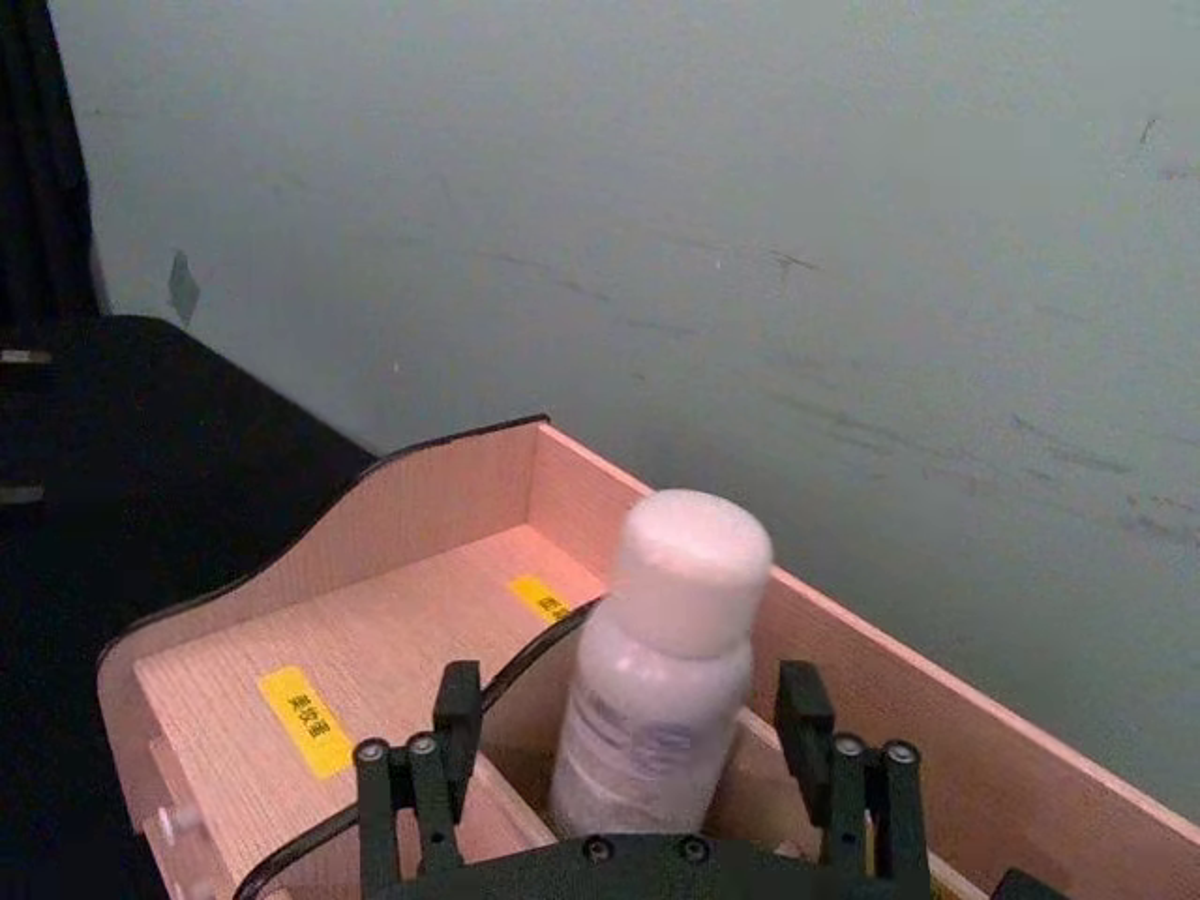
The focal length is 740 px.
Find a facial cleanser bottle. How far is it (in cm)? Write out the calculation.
Pixel: (660, 657)
Opposite edges: (575, 651), (748, 688)
Size in pixels = sqrt((748 - 575)^2 + (688 - 651)^2) = 177 px
Physical size ≈ 4.2 cm
Distance = focal length * physical size / size in pixels = 740 * 4.2 / 177 = 17.6 cm
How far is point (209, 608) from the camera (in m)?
0.263
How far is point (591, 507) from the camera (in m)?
0.321
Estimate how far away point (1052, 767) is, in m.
0.198
